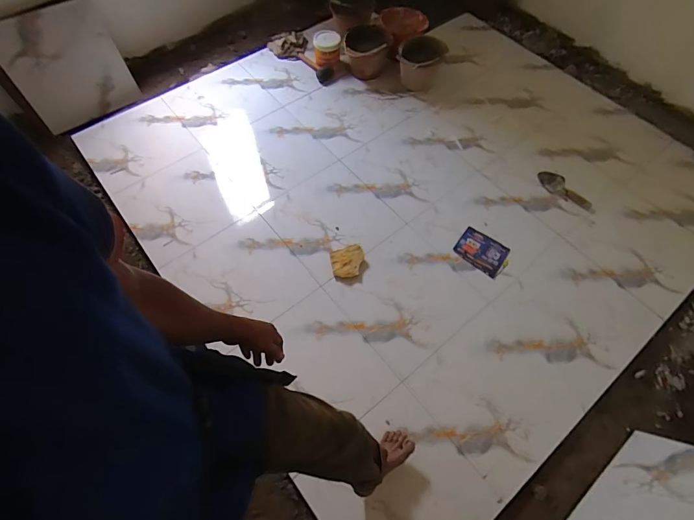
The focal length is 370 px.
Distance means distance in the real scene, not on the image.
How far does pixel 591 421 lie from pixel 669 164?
141.4 cm

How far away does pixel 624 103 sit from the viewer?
2.206 m

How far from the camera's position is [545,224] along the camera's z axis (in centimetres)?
173.3

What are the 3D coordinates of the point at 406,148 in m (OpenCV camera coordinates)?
(0.314, -0.581, 1.959)

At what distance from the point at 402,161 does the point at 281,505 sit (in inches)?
61.39

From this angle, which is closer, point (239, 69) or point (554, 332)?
point (554, 332)

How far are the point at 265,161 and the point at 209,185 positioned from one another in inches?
11.68

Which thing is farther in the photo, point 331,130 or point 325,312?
point 331,130

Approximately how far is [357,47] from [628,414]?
6.705ft

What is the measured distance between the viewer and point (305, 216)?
168.5cm

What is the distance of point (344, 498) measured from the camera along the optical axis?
1252 mm

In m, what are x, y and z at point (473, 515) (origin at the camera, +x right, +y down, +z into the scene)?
(0.414, 0.835, 1.223)

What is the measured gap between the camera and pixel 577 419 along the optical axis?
1346 millimetres

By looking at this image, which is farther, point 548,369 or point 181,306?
point 548,369

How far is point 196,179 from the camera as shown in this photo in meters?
1.768

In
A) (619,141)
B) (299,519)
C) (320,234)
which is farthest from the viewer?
(619,141)

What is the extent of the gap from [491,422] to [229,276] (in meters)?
1.140

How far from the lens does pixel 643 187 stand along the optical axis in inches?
71.48

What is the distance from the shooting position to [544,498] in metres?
1.280

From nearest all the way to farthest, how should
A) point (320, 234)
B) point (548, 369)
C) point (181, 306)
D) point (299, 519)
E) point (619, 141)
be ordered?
point (181, 306), point (299, 519), point (548, 369), point (320, 234), point (619, 141)

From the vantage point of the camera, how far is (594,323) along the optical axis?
150.9 cm

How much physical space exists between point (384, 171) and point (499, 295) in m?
0.800

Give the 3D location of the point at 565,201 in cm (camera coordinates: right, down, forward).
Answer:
(103.6, -27.5, 177.8)
